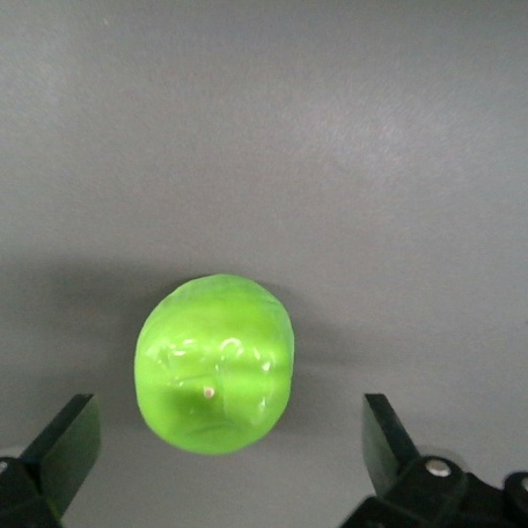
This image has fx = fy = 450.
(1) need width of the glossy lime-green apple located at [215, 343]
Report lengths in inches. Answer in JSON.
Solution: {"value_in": 2.5}
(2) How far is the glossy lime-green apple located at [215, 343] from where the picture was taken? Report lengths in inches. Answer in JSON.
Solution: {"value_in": 7.0}
